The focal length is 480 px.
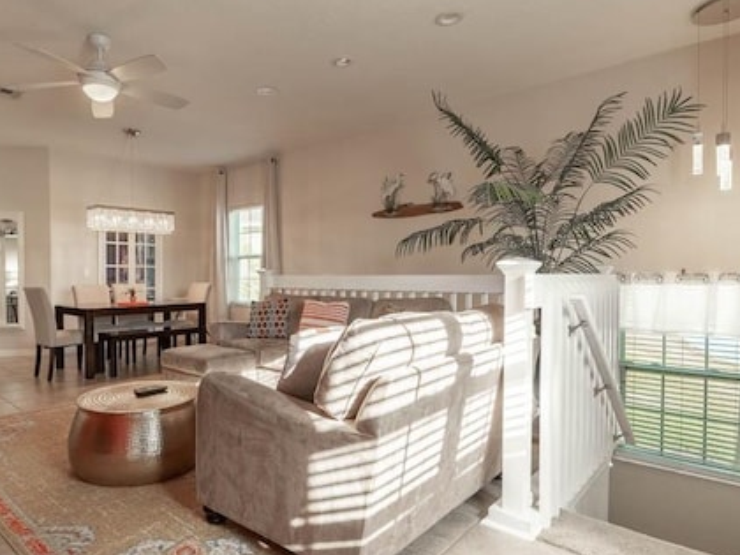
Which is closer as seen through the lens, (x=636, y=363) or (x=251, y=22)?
(x=251, y=22)

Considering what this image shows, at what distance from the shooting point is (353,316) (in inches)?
174

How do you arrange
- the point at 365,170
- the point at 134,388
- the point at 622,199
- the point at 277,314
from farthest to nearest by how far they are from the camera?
the point at 365,170 > the point at 277,314 > the point at 622,199 > the point at 134,388

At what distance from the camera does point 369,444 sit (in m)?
1.57

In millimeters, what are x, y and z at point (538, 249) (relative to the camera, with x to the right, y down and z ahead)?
(1148, -191, 3665)

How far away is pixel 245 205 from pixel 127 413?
5110mm

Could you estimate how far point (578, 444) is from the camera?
269 centimetres

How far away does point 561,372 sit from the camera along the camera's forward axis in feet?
7.73

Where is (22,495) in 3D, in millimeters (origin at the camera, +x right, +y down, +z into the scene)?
(-1732, 1091, 2135)

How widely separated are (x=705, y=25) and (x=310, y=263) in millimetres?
4199

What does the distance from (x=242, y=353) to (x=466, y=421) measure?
241 cm

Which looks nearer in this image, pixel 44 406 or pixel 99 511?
pixel 99 511

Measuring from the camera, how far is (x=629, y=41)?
12.5 feet

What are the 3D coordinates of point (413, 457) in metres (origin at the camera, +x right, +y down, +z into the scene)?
(0.14, 0.65, 1.77)

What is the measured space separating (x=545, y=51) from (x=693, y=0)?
0.87 meters

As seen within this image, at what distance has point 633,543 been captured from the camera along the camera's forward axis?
2.12 metres

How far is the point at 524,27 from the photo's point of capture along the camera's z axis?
350 centimetres

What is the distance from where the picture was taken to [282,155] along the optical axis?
6.45 m

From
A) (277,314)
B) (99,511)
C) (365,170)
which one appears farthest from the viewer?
(365,170)

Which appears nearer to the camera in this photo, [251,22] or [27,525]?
[27,525]

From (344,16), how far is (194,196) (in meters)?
5.25

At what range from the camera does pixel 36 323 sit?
4591mm

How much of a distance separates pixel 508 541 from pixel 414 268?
136 inches
